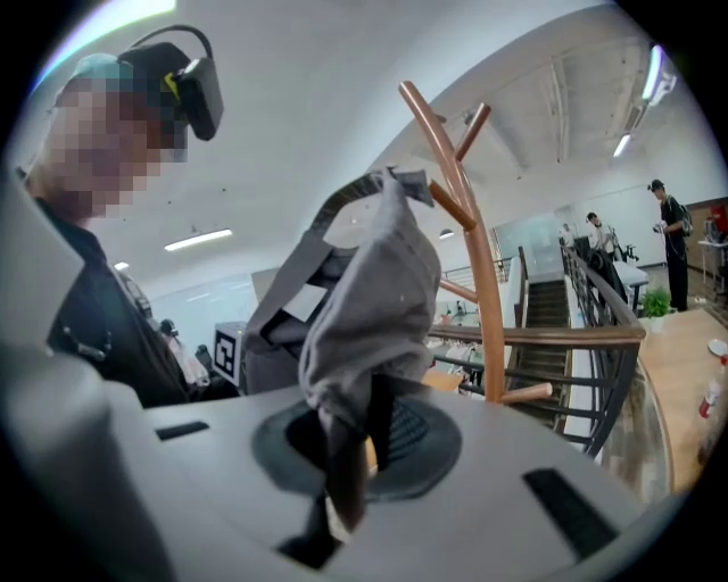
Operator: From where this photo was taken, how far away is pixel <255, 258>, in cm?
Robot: Depth: 364.0 cm.
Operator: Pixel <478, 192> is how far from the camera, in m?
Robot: 4.703 m, roughly.
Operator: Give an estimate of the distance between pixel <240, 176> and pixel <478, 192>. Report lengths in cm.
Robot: Straight line: 657.8 cm.
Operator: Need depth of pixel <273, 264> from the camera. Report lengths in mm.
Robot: Approximately 3819 mm.
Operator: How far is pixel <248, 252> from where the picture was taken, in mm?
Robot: Its depth is about 3561 mm.
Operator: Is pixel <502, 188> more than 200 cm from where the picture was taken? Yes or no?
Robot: yes
